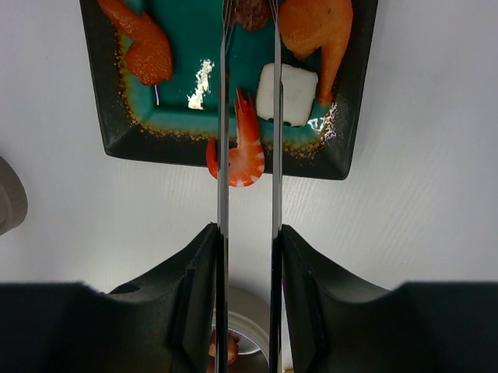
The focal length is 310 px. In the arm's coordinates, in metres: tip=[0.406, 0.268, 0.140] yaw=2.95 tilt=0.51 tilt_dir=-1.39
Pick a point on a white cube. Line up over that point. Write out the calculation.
White cube: at (286, 94)
Where the gripper would land: (276, 164)
Offset right in the image ≈ 0.008 m
Offset up in the image ≈ 0.055 m
Image right, in the arm's axes = (cos(yaw), sin(yaw)) = (cos(2.95), sin(2.95)) = (-0.982, 0.190)
Image up, in the arm's axes = (-sin(yaw), cos(yaw)) = (-0.190, -0.982)
Move = offset right * image right + offset up * image up = 0.008 * (-0.982, 0.190) + 0.055 * (-0.190, -0.982) = (-0.018, -0.052) m
Target = tip + move = (0.406, 0.268) + (-0.018, -0.052) = (0.388, 0.216) m
Distance to move = sqrt((-0.018)^2 + (-0.052)^2) = 0.055 m
Already lined up (within 0.02 m)? 0.055 >= 0.02, so no
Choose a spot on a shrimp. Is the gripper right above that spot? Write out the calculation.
Shrimp: at (244, 159)
Where the gripper would land: (276, 164)
Offset right in the image ≈ -0.024 m
Offset up in the image ≈ 0.007 m
Image right, in the arm's axes = (cos(yaw), sin(yaw)) = (cos(2.95), sin(2.95)) = (-0.982, 0.190)
Image up, in the arm's axes = (-sin(yaw), cos(yaw)) = (-0.190, -0.982)
Move = offset right * image right + offset up * image up = -0.024 * (-0.982, 0.190) + 0.007 * (-0.190, -0.982) = (0.022, -0.011) m
Target = tip + move = (0.406, 0.268) + (0.022, -0.011) = (0.428, 0.257) m
Distance to move = sqrt(0.022^2 + (-0.011)^2) = 0.025 m
Lined up (within 0.02 m)? 0.025 >= 0.02, so no
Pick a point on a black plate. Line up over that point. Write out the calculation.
Black plate: at (342, 155)
Where the gripper would land: (276, 164)
Offset right in the image ≈ 0.050 m
Offset up in the image ≈ 0.010 m
Image right, in the arm's axes = (cos(yaw), sin(yaw)) = (cos(2.95), sin(2.95)) = (-0.982, 0.190)
Image up, in the arm's axes = (-sin(yaw), cos(yaw)) = (-0.190, -0.982)
Move = offset right * image right + offset up * image up = 0.050 * (-0.982, 0.190) + 0.010 * (-0.190, -0.982) = (-0.051, 0.000) m
Target = tip + move = (0.406, 0.268) + (-0.051, 0.000) = (0.355, 0.268) m
Distance to move = sqrt((-0.051)^2 + 0.000^2) = 0.051 m
Already lined up (within 0.02 m)? 0.051 >= 0.02, so no
